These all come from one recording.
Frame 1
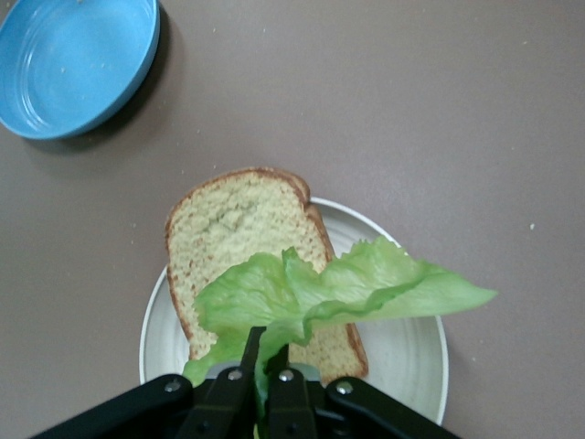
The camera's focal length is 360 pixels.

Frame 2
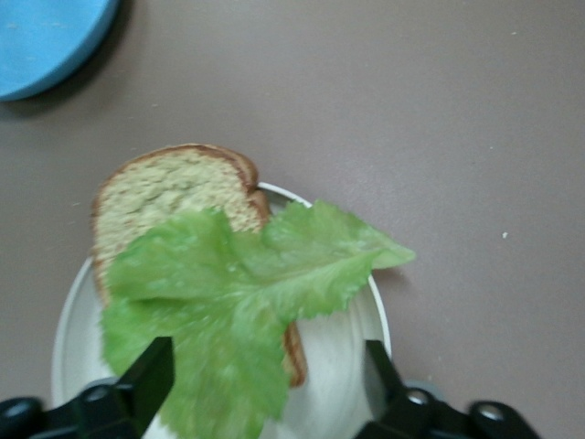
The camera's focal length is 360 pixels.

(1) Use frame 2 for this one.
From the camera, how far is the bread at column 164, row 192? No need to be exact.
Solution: ~20 cm.
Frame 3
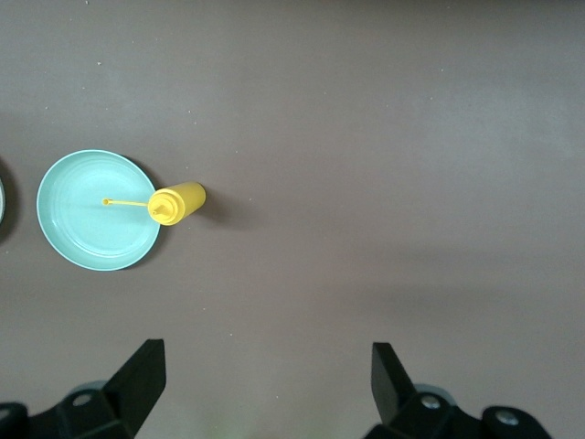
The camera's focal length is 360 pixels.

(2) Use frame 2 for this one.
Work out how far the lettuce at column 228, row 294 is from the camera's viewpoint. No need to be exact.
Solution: ~17 cm.
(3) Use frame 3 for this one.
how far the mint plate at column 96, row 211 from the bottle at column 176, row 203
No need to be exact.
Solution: ~24 cm.
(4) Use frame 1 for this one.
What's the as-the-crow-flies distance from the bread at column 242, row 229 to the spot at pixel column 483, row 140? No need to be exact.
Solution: ~17 cm.
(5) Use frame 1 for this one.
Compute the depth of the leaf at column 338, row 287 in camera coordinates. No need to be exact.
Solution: ~16 cm.
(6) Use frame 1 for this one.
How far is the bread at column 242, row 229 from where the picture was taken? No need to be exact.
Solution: ~23 cm.
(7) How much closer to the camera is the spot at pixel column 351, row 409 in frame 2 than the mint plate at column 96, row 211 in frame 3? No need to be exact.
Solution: 41 cm.
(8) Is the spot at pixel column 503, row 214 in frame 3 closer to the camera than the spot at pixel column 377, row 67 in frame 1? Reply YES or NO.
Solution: NO.
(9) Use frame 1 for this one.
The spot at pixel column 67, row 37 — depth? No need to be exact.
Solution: ~36 cm.
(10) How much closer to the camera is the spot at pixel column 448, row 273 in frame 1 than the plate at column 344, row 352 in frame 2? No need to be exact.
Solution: 3 cm.
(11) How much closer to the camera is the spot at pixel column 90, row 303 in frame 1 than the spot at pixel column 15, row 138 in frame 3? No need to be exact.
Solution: 28 cm.
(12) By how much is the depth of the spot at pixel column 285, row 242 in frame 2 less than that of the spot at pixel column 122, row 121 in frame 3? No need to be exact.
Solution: 39 cm.
